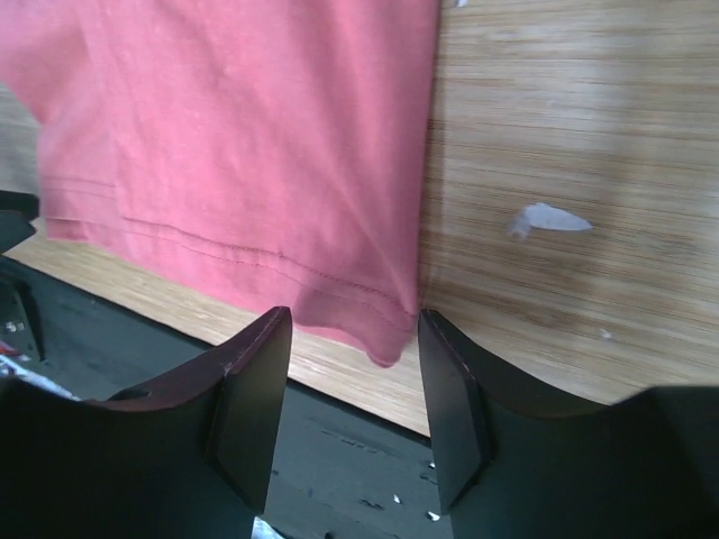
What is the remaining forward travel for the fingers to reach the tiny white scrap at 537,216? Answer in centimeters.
0.7cm
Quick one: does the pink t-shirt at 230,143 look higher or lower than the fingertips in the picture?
Higher
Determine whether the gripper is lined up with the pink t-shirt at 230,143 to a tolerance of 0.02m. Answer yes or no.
No
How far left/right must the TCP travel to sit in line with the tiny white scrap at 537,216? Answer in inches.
2.0in to the right
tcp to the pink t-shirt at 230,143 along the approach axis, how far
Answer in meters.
0.060m
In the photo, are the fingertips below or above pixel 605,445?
Above
